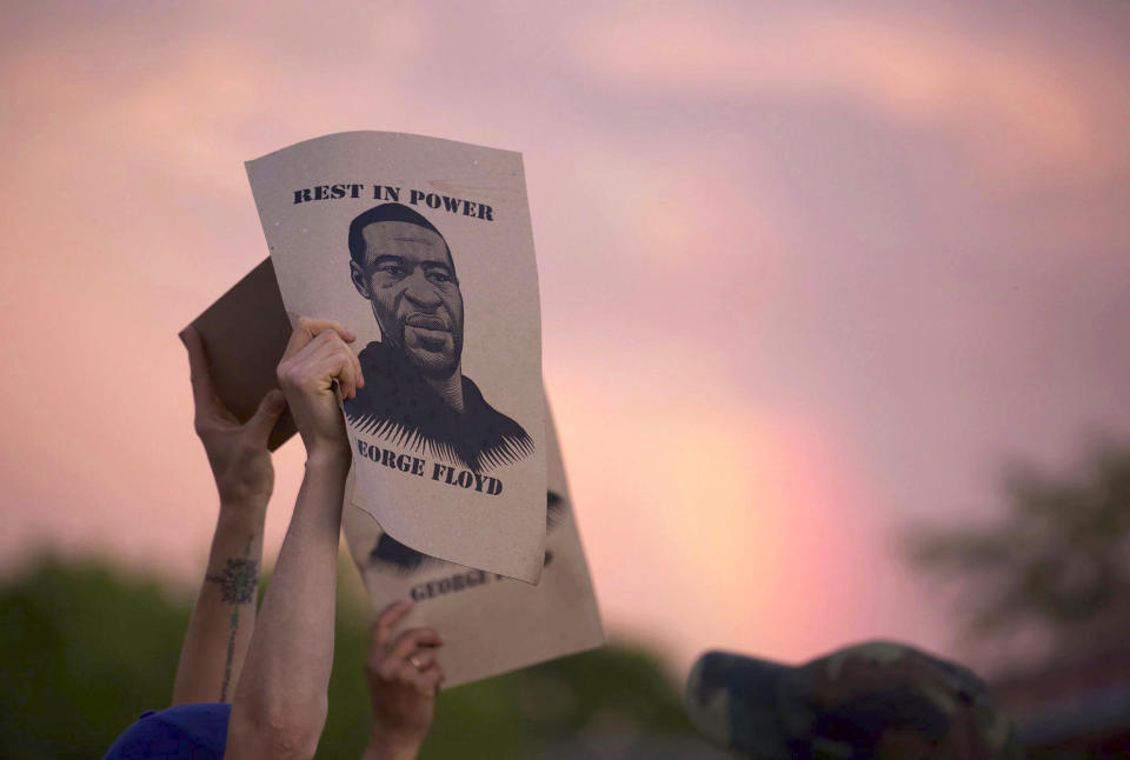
Straight-line distance, the spot at [384, 485] to the portrait of george floyd at pixel [424, 330]? Use a full sentence.
The actual distance between the spot at [384, 485] and the portrait of george floyd at pixel [424, 330] is close to 17 centimetres.
What distance separates the spot at [490, 193] from the camera? Use a full sentence.
The spot at [490, 193] is at a depth of 175 centimetres.
Estimate the camera's range to the portrait of george floyd at pixel [424, 330]. Use a full sentence.
In camera coordinates, the portrait of george floyd at pixel [424, 330] has a depth of 170 centimetres.
Give the depth of the spot at [499, 275] relative to the camera. Use a full sentence.
The spot at [499, 275] has a depth from the camera of 175 centimetres.
How far back from the lens is the spot at [384, 485]? Use a full sentence.
Seen from the camera, the spot at [384, 485] lies at a depth of 161 centimetres.
need distance the spot at [499, 275] to the spot at [490, 193]
Use a full sentence.
distance from the spot at [499, 275] to the spot at [490, 193] is roughly 8 centimetres
